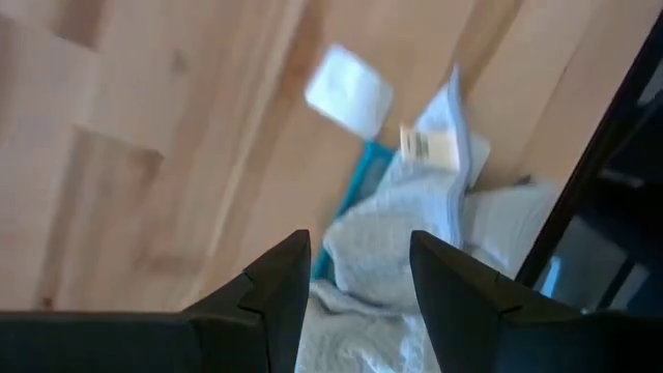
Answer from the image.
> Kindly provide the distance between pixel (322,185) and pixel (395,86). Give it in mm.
76 mm.
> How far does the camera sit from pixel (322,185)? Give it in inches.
8.4 in.
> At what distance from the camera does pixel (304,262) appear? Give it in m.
0.089 m.
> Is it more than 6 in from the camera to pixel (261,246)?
Yes.
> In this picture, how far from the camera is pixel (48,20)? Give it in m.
0.159 m.
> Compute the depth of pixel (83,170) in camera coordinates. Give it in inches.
7.1 in.
